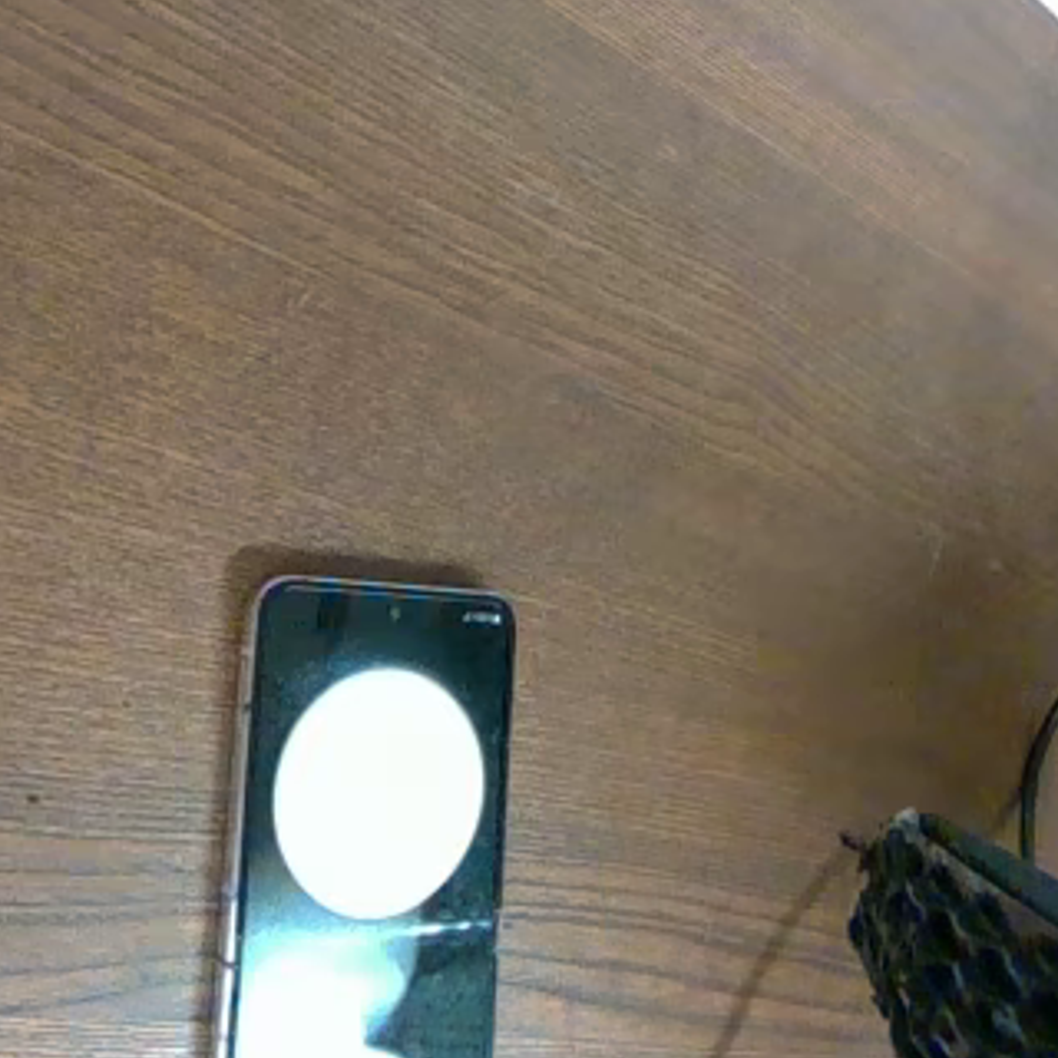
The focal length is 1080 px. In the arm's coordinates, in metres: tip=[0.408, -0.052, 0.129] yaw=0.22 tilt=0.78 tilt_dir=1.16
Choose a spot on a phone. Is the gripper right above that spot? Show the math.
Phone: pixel (371, 831)
Spot straight below the gripper: (27, 739)
Error right in the picture ≈ 0.077 m
Error up in the picture ≈ -0.022 m
Picture right, in the arm's axes = (cos(yaw), sin(yaw)) = (cos(0.22), sin(0.22)) = (0.976, 0.218)
Picture up, in the arm's axes = (-sin(yaw), cos(yaw)) = (-0.218, 0.976)
Move = error right * picture right + error up * picture up = 0.077 * (0.976, 0.218) + (-0.022) * (-0.218, 0.976) = (0.080, -0.005) m
New position = tip + move = (0.408, -0.052) + (0.080, -0.005) = (0.488, -0.057) m
Length of the move = sqrt(0.080^2 + (-0.005)^2) = 0.080 m
Lined up (within 0.02 m)? 0.080 >= 0.02, so no
